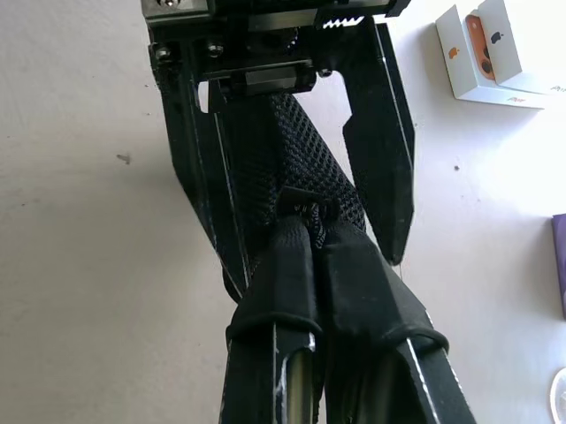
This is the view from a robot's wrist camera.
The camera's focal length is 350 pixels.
Which is further off, the surface at (159, 64) or the surface at (547, 117)? Answer: surface at (547, 117)
At what distance from the camera does the surface at (59, 212) appear, in centimetres? Digits only. Answer: 19.3
What's the camera depth reading for the pouch at (295, 167), in centimetres? Digits only. Answer: 12.8
Please tell me the depth of the surface at (174, 339) as seen from the camera. In centimetres, please. Digits only. Answer: 20.2
